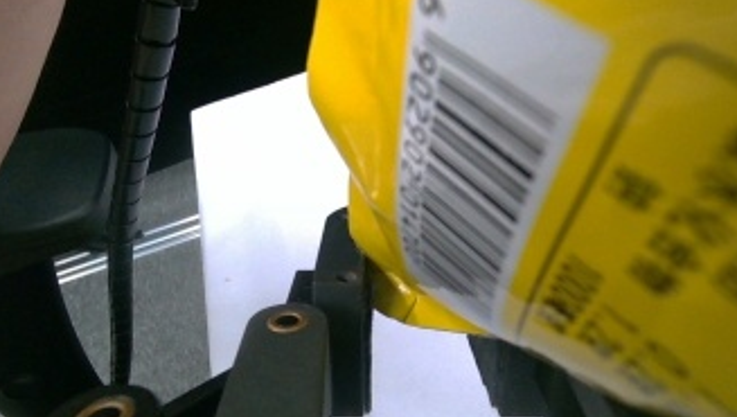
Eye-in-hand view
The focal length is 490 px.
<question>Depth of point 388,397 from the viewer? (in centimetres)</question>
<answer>I'd estimate 19.9 cm.</answer>
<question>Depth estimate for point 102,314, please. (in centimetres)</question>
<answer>Approximately 111.8 cm.</answer>
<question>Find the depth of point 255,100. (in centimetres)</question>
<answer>Approximately 36.4 cm.</answer>
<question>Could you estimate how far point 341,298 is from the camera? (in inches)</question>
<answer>3.1 in.</answer>
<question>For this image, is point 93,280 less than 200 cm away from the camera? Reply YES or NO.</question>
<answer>YES</answer>
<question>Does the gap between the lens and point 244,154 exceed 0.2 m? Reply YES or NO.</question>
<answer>YES</answer>
